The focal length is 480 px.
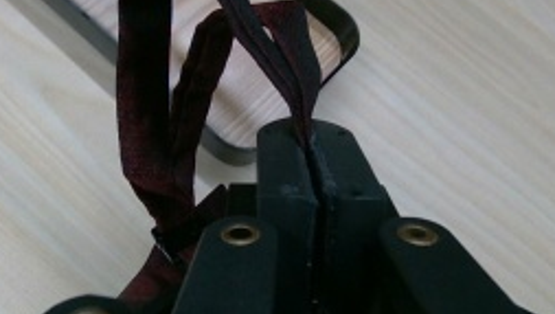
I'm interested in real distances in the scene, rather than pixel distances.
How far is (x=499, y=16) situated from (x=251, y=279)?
0.988ft

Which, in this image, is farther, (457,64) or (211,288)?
(457,64)

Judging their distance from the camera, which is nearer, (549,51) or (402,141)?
(402,141)

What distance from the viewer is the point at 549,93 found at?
0.30 m

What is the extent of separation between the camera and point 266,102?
247 millimetres

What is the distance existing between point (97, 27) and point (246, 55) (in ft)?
0.25

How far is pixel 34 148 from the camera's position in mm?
222

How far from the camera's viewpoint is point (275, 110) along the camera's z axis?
9.73 inches

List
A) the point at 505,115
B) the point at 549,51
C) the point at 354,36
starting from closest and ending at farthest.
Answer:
1. the point at 354,36
2. the point at 505,115
3. the point at 549,51

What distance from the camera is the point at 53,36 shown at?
0.24 m

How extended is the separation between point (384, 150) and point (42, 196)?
0.17 m

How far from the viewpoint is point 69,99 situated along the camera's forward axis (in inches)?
9.12

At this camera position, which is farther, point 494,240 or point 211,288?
point 494,240

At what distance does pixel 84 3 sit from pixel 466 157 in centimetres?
22.3

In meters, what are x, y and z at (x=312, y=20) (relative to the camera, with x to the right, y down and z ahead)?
(0.019, -0.075, 0.261)

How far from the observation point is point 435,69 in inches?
11.14

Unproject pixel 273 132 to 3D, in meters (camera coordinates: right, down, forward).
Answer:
(-0.001, -0.006, 0.109)

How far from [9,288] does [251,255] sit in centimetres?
18.1

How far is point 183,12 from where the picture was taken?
25.0 centimetres

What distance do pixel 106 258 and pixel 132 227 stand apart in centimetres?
1.8

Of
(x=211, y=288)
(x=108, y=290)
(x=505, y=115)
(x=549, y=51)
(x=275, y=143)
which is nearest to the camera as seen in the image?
(x=211, y=288)

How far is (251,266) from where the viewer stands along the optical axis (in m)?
0.07

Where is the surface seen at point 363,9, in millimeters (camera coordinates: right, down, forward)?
(51, -89, 284)
